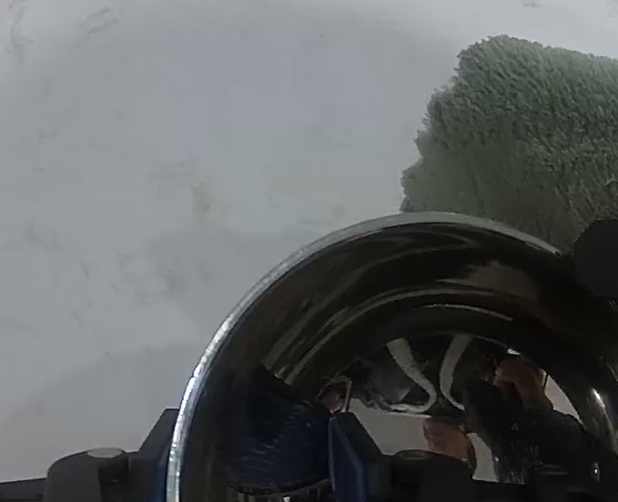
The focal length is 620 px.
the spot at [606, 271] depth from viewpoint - 13 cm.
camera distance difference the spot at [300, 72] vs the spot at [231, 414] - 13 cm.
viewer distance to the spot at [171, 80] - 24 cm.
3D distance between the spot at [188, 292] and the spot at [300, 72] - 11 cm.
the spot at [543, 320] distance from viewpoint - 15 cm.
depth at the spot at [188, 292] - 20 cm.
